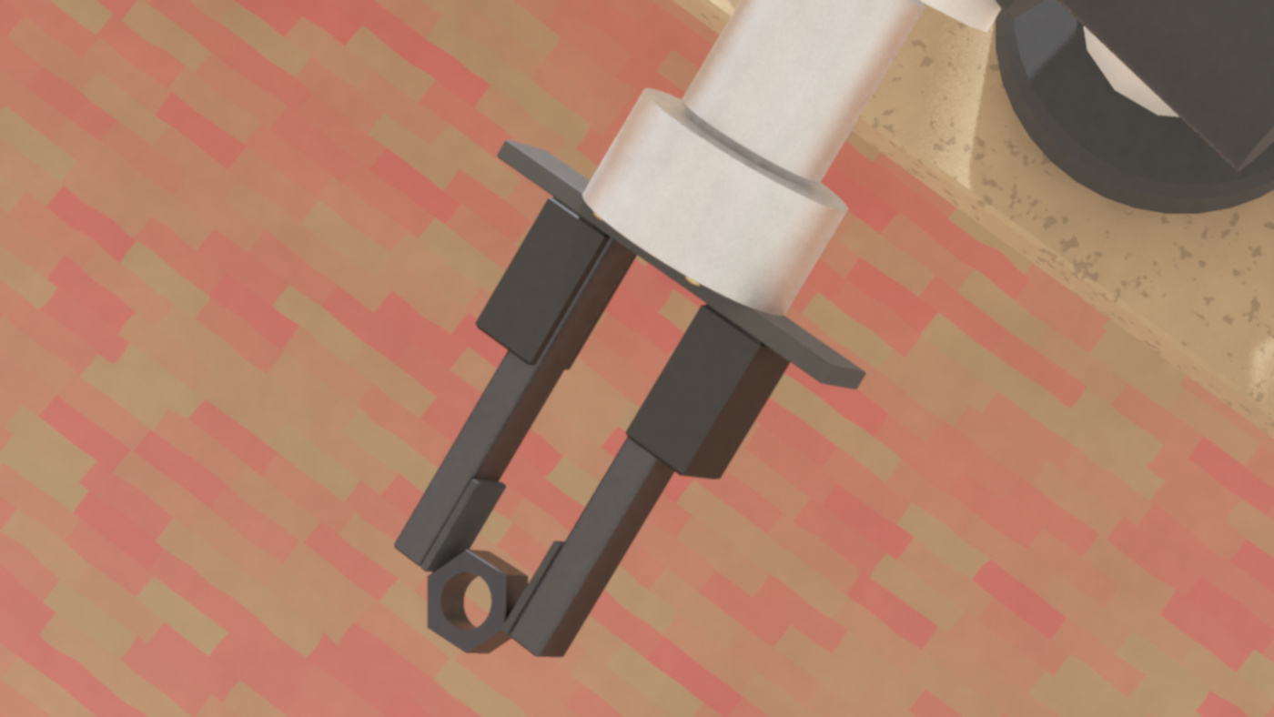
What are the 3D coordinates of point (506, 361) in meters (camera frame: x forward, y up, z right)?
(1.053, -0.001, -0.037)

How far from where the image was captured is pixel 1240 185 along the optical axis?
53.45 inches

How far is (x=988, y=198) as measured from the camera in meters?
1.39

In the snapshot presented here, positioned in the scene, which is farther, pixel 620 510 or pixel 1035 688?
pixel 1035 688

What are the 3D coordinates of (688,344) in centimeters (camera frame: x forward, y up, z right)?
(102.4, 0.4, 1.4)

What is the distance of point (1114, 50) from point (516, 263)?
31.9cm

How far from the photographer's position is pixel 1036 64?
136.4 centimetres

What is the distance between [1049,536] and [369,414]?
403 mm

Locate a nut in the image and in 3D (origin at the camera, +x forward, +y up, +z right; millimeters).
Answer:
[451, 600], at (1064, -69, -53)

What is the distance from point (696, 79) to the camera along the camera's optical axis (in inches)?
40.40

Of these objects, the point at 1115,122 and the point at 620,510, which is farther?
the point at 1115,122

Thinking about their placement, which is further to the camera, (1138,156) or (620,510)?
(1138,156)

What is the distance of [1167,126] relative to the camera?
1360mm

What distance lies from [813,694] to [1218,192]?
2.707 ft

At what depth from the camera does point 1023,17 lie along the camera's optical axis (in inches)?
53.84

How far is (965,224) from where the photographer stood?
7.167 feet

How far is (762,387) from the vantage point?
103.0cm

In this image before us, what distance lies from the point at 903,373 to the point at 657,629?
20.8cm
